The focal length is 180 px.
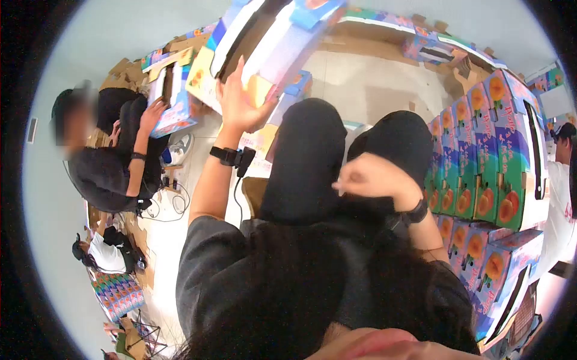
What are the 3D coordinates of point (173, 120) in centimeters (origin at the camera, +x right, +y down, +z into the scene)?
(-53.0, -23.5, 58.8)

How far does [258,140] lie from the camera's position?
0.658 m

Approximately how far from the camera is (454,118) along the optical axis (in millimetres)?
459

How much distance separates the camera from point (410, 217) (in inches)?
11.26

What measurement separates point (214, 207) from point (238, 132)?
169mm

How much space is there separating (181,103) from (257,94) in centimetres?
47.5

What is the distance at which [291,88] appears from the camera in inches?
25.47

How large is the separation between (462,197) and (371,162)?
42.2 centimetres

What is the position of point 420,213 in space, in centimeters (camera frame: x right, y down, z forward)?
(21.0, 6.2, 27.6)

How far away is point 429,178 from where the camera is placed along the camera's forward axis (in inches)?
25.62

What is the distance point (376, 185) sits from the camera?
0.948 ft

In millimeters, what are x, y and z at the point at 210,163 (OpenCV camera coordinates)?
(-191, -31, 343)

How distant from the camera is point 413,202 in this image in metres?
0.273

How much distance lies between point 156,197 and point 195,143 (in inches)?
20.84

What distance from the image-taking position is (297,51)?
1.021 ft

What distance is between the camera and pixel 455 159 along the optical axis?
0.474 meters

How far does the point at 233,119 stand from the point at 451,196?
0.706 m

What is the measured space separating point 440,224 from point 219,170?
0.714m
